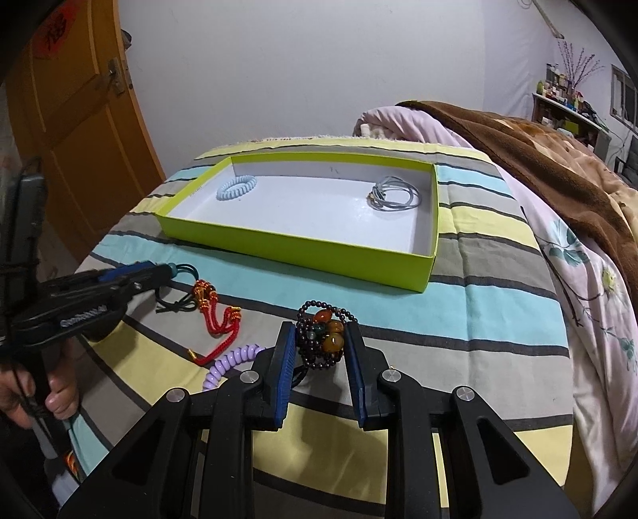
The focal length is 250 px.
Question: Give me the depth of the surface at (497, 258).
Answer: 6.4 inches

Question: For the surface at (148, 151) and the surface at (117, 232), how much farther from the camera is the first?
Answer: 18.4 inches

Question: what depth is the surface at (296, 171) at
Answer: 11.6 inches

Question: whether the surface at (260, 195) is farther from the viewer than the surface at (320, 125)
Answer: no

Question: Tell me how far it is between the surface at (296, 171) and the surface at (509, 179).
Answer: 14.7 inches

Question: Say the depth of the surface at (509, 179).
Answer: 12.5 inches

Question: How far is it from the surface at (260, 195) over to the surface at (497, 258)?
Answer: 10.0 inches

